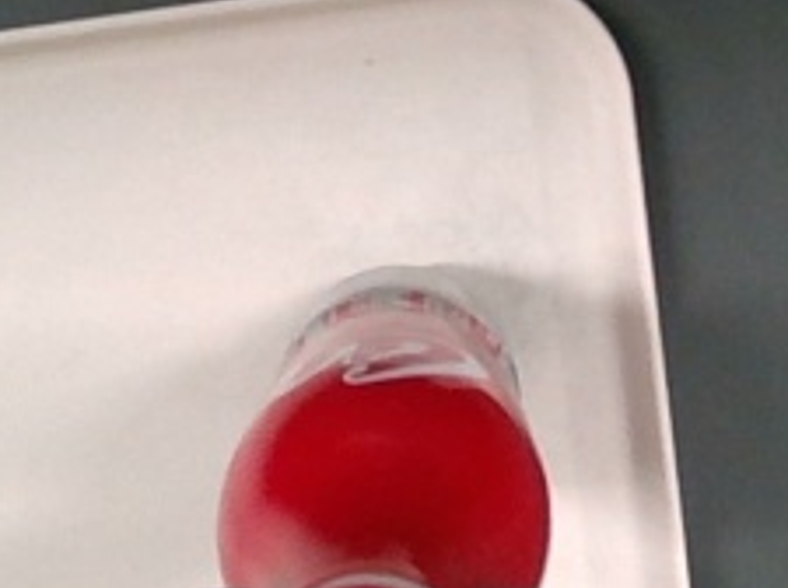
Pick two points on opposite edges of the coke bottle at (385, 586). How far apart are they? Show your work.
Actual span ~ 3.9 cm
Edge pixels: (236, 586), (534, 586)
Apparent span = 534 - 236 = 298 px
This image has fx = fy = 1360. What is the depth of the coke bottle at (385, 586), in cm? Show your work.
Distance from the camera = focal length * actual span / apparent span = 1360 * 3.9 / 298 = 17.8 cm
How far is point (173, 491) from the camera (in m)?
0.332
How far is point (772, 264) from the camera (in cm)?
32.1
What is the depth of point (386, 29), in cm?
32.0
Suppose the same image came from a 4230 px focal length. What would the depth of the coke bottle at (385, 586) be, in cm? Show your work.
Distance from the camera = focal length * actual span / apparent span = 4230 * 3.9 / 298 = 55.4 cm
